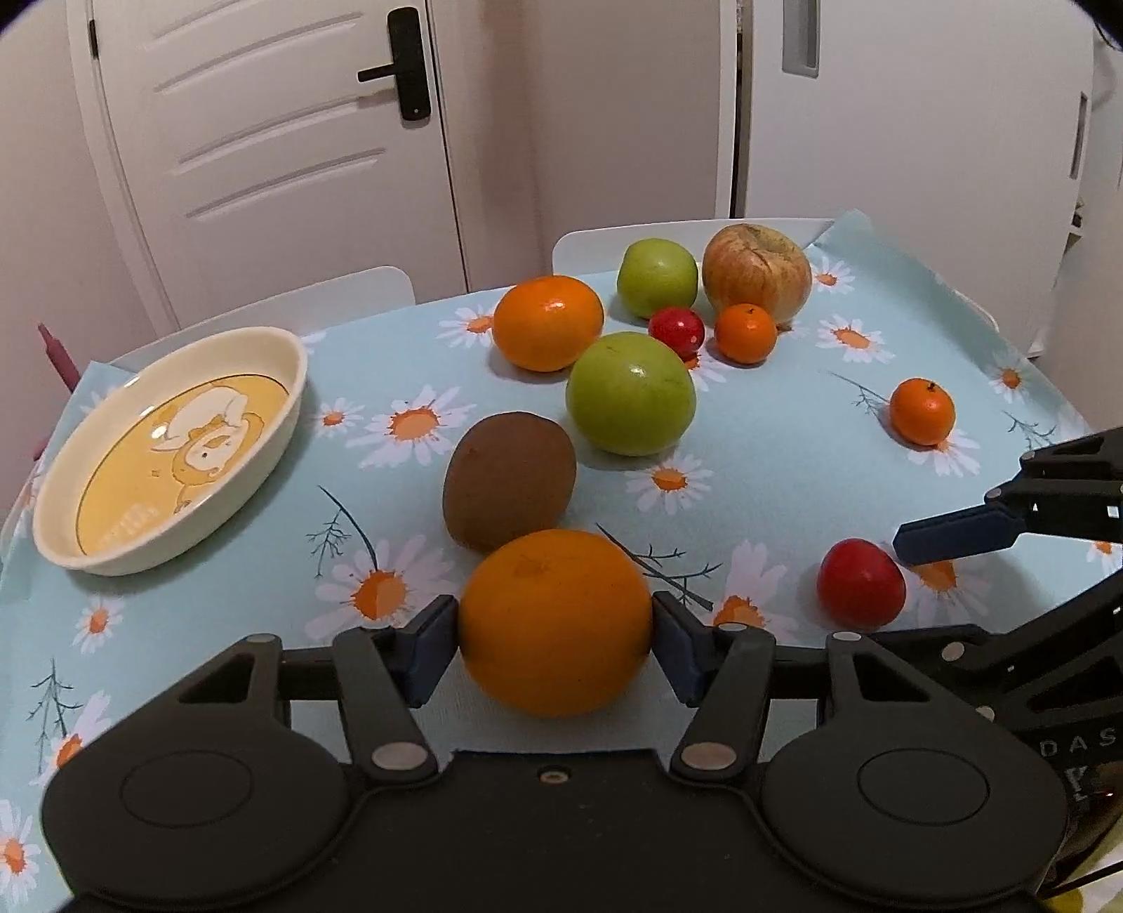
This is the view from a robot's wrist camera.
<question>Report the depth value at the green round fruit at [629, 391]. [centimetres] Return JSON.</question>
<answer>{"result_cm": 20.3}</answer>
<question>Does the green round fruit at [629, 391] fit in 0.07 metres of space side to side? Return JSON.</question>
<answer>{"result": true}</answer>
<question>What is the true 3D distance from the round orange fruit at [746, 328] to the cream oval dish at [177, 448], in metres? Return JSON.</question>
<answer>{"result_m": 0.344}</answer>
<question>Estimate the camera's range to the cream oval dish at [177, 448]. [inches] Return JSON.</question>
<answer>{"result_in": 10.2}</answer>
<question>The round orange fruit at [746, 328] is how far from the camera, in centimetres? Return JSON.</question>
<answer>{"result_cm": 27.0}</answer>
